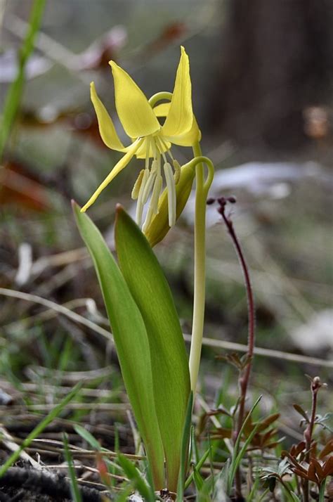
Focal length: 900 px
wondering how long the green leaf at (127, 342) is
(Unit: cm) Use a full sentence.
The overall length of the green leaf at (127, 342) works out to 10.1 centimeters.

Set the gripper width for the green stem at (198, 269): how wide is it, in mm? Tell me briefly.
Edge to edge, the green stem at (198, 269) spans 4 millimeters.

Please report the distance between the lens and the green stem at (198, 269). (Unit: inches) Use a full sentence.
Along the camera's viewing axis, the green stem at (198, 269) is 12.5 inches out.

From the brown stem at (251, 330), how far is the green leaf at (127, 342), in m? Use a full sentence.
The brown stem at (251, 330) and the green leaf at (127, 342) sit about 0.058 meters from each other.

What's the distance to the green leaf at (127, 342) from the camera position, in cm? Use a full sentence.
The camera is separated from the green leaf at (127, 342) by 30.7 centimeters.

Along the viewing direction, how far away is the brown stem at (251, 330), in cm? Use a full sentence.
In this image, the depth of the brown stem at (251, 330) is roughly 34.2 centimeters.

